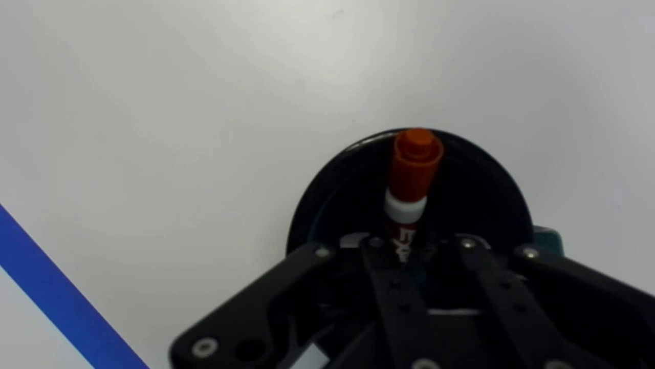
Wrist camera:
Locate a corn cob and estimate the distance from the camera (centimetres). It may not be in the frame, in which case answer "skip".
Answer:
skip
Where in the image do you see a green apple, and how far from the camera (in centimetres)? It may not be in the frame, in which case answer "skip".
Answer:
skip
Find a red marker. Give the pixel, then the depth in centimetres. It may not be in the frame, in which case answer "skip".
Answer:
(413, 175), 13 cm
Can you tell how far the spot at (272, 231) is from the camera? (in centimetres) Round it. Tell me briefly.
Answer:
Looks like 24 cm.
